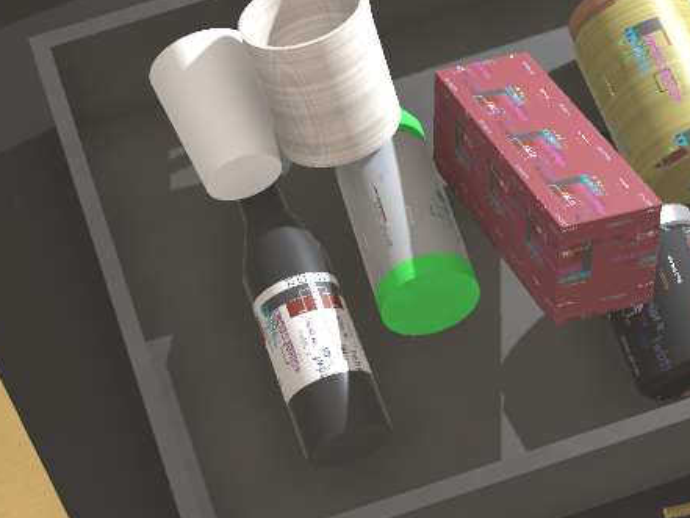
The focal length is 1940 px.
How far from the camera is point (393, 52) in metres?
1.43

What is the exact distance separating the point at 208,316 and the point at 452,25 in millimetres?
292

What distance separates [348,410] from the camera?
1.25m

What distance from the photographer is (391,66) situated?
56.12 inches

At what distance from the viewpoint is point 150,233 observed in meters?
1.37

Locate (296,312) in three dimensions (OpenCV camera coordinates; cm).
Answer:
(-3.2, 3.5, 127.7)

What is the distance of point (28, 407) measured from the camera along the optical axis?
4.330ft

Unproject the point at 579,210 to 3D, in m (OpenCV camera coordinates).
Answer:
(0.142, -0.029, 1.178)

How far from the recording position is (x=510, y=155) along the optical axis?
4.026 feet

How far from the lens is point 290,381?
1.27m

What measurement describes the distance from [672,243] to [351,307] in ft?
0.74

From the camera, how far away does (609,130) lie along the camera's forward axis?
1354mm

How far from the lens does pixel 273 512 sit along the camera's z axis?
1280 millimetres

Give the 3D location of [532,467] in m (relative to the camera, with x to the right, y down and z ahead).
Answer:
(0.113, 0.125, 1.166)
